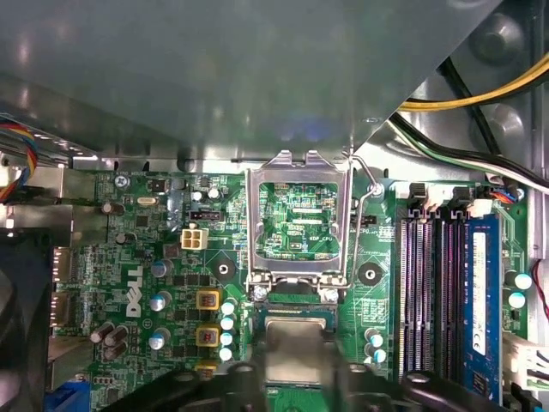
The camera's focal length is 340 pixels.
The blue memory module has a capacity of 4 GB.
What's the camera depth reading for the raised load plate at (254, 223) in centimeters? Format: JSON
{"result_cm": 16.6}
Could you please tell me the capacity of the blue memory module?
The blue memory module has a capacity of 4 GB.
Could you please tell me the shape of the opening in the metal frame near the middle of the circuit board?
The opening is roughly square with rounded corners.
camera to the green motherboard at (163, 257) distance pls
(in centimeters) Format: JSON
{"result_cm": 17.8}
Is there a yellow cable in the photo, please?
Yes, there is a yellow cable in the photo.
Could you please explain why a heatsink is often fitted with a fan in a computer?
The fan moves air across the heatsink so that heat is carried away more quickly.
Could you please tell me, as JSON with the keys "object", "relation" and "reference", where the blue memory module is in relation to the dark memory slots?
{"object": "blue memory module", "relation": "next to", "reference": "dark memory slots"}
